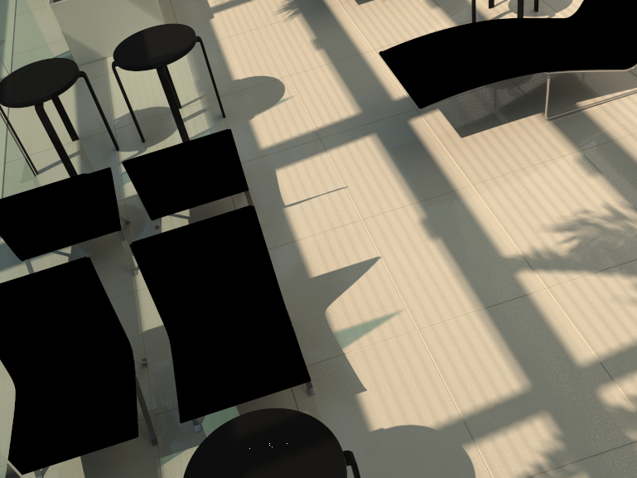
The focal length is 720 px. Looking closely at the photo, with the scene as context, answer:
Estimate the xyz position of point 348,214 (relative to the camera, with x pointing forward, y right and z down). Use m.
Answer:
(5.22, 0.21, -0.17)

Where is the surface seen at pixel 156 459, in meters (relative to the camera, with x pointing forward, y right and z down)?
(3.89, -0.90, 1.22)

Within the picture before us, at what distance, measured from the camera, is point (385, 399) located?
3.93 metres

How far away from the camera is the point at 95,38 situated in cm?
774

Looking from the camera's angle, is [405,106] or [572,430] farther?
[405,106]

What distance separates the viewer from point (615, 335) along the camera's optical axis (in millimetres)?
3990

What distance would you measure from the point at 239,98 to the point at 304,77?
615 mm

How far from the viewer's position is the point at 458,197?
16.9ft

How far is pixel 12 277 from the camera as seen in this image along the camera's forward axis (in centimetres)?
537

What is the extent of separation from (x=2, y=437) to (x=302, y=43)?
185 inches

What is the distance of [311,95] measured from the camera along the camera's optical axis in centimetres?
655

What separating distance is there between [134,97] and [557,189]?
4099mm

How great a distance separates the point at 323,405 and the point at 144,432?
1.05m

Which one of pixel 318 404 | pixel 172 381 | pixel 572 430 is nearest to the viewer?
pixel 572 430

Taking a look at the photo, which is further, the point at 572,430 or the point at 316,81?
the point at 316,81

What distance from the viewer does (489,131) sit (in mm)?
5668

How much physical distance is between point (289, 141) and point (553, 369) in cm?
305

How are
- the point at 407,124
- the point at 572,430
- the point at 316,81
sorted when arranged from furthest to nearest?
the point at 316,81, the point at 407,124, the point at 572,430

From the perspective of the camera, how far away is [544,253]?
15.0 ft

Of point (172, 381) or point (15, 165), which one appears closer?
point (172, 381)

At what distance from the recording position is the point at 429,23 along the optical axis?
7.14 m

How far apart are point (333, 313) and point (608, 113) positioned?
107 inches

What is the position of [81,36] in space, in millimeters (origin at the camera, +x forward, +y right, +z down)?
(7694, -2404, -2030)
